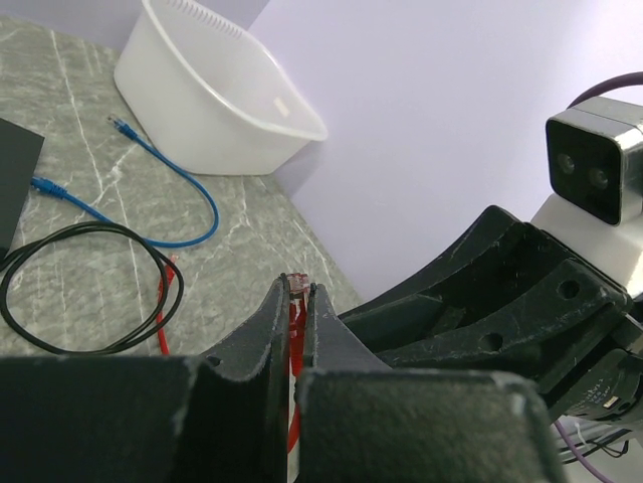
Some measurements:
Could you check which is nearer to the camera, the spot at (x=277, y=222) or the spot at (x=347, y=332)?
The spot at (x=347, y=332)

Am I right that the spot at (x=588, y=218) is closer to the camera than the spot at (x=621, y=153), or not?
No

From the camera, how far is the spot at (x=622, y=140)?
~139 mm

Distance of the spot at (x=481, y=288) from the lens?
~182 mm

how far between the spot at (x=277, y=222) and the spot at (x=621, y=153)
~616 mm

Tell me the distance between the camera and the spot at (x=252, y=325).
~99 mm

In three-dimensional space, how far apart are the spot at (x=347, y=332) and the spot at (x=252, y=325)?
~24 mm

